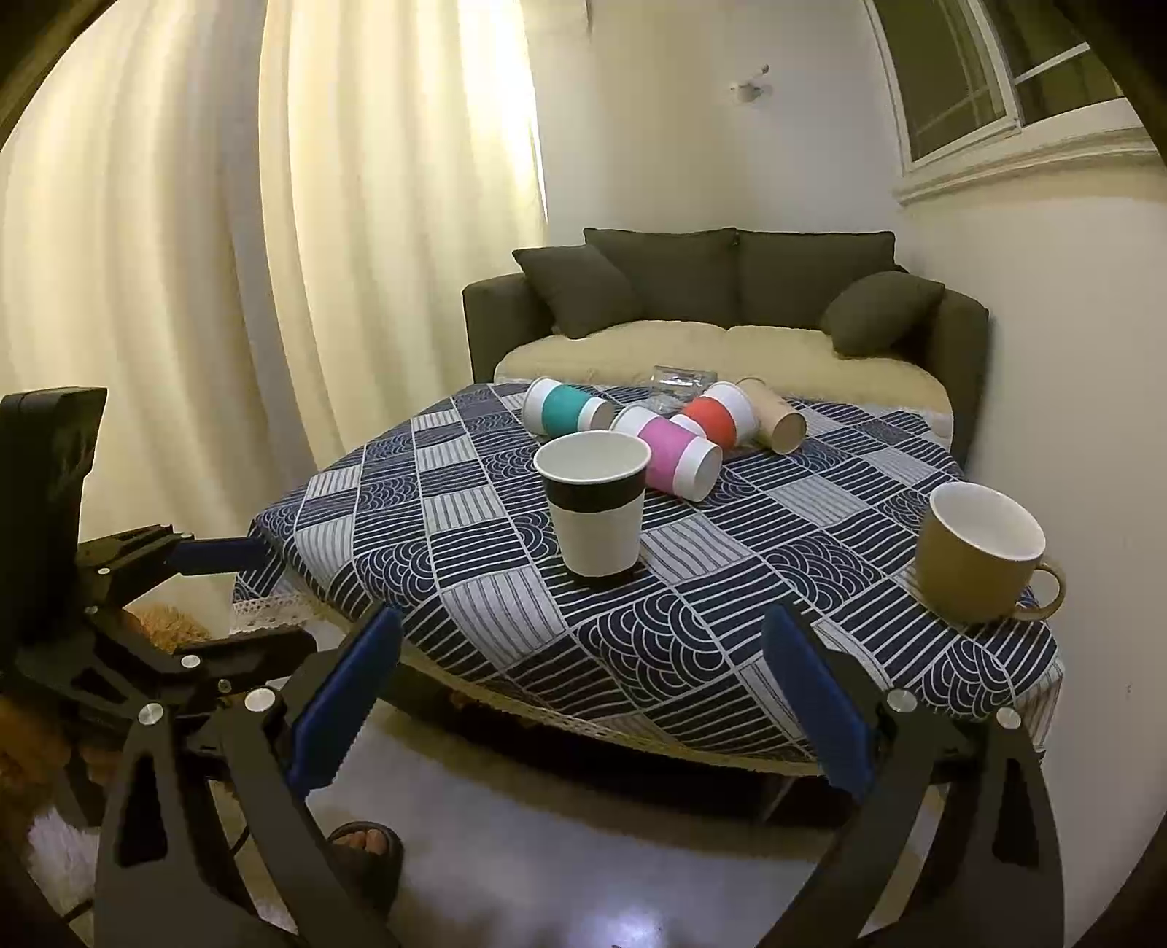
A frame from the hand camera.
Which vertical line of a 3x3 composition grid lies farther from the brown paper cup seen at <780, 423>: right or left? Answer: Left.
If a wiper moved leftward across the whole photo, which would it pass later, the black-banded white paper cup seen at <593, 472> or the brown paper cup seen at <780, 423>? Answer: The black-banded white paper cup.
